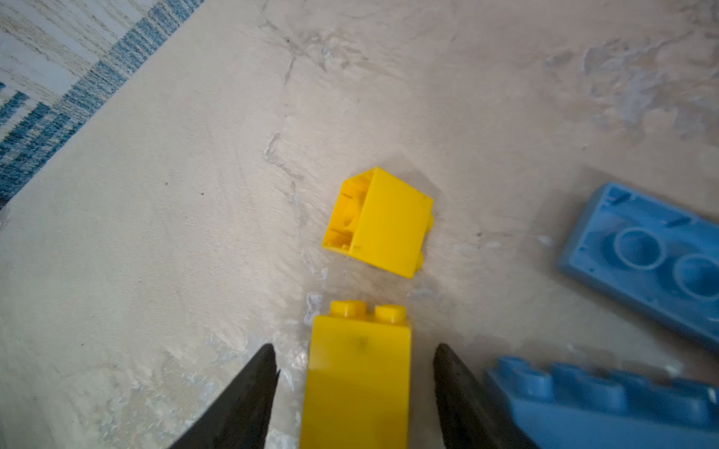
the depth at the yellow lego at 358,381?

Approximately 77 millimetres.

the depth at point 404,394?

Approximately 73 millimetres.

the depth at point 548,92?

Approximately 114 millimetres.

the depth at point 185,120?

Approximately 169 millimetres.

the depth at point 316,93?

Approximately 147 millimetres.

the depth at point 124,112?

Approximately 187 millimetres.

